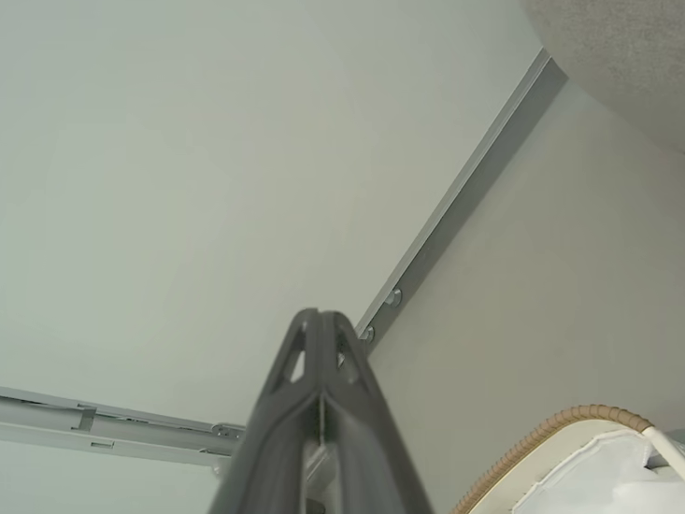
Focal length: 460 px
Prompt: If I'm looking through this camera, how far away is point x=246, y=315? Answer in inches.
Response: approximately 30.6 inches

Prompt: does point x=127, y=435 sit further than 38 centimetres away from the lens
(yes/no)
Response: yes

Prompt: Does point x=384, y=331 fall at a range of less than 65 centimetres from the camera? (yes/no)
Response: no

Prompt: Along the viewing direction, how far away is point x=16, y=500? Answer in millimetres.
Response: approximately 591 millimetres

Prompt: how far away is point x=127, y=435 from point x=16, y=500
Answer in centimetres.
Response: approximately 21.4 centimetres

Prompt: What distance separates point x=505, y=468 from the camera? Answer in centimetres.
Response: approximately 40.0 centimetres

